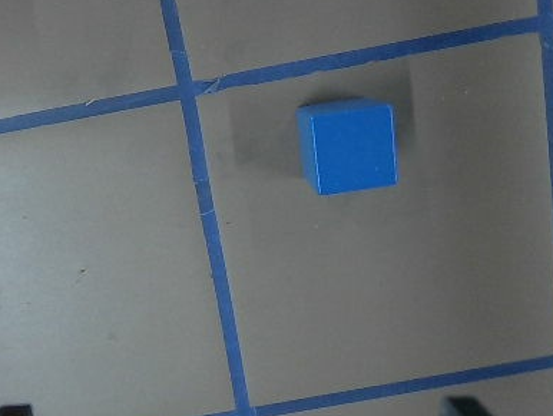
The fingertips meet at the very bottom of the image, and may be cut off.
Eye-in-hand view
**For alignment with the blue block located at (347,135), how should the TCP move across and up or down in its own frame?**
Translate 8.3 cm to the right and 5.5 cm up.

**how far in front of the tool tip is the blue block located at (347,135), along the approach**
The blue block located at (347,135) is 23.5 cm ahead.

